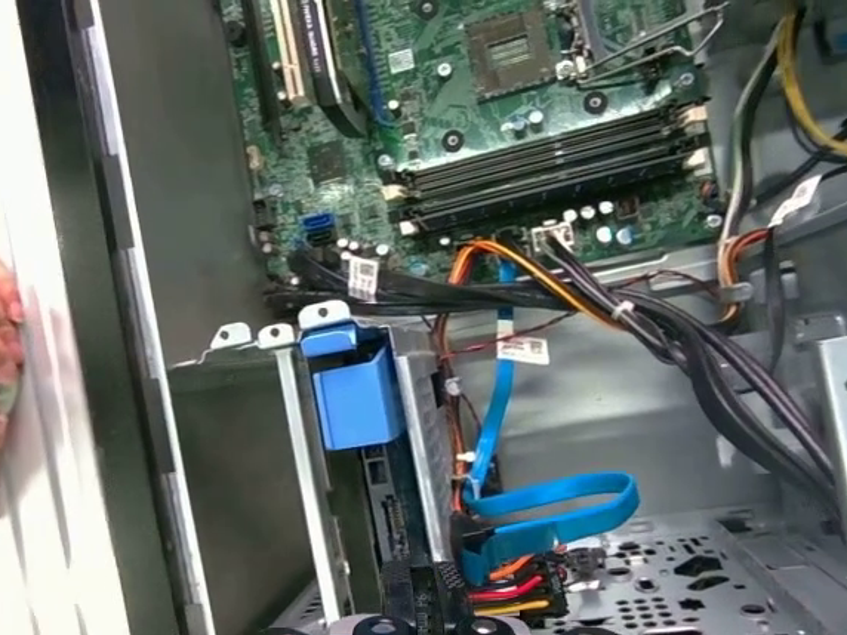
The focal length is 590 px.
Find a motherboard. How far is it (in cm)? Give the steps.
Location: (416, 126)
Edge pixels: (246, 142), (708, 142)
Size in the image = 708 - 246 = 462 px
True size ≈ 24.8 cm
Depth = focal length * true size / size in the image = 590 * 24.8 / 462 = 31.7 cm
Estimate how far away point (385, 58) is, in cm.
32.8
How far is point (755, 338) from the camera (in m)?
0.245
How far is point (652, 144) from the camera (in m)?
0.291
